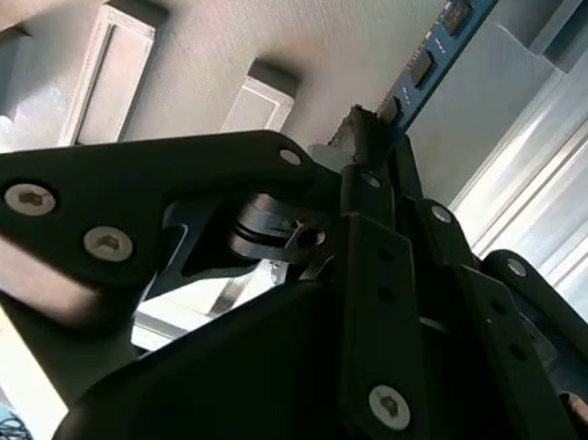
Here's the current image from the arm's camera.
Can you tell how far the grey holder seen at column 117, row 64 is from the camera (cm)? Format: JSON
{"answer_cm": 17.1}

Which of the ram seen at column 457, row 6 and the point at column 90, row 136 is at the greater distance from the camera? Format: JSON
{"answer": "point at column 90, row 136"}

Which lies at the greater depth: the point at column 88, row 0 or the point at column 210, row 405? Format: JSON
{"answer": "point at column 88, row 0"}

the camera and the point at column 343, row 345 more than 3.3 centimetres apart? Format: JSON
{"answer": true}

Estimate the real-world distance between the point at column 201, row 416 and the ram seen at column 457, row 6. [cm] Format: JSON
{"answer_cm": 12.0}

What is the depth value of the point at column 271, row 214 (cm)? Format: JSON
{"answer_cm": 11.3}

